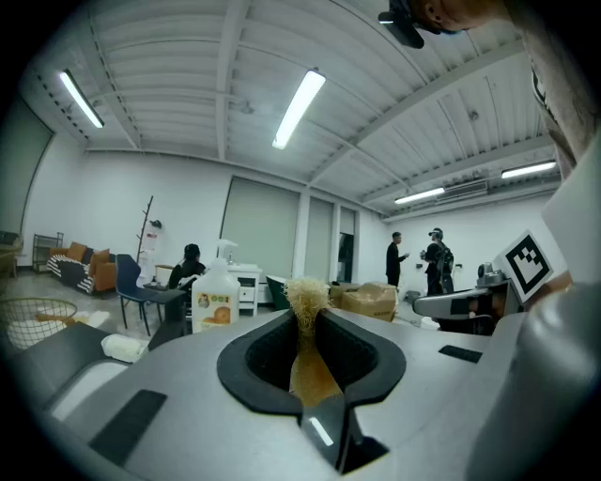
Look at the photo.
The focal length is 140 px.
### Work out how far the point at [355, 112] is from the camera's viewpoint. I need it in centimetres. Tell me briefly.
From where the picture was taken, the point at [355, 112] is about 145.1 cm away.

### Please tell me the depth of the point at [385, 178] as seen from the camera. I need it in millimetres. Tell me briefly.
In camera coordinates, the point at [385, 178] has a depth of 2811 mm.

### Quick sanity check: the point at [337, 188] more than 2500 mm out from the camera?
Yes.

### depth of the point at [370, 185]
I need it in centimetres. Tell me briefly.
The estimated depth of the point at [370, 185] from the camera is 320.7 cm.

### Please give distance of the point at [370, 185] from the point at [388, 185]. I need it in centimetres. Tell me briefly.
The point at [370, 185] and the point at [388, 185] are 43.8 cm apart.

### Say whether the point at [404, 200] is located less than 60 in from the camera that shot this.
No.

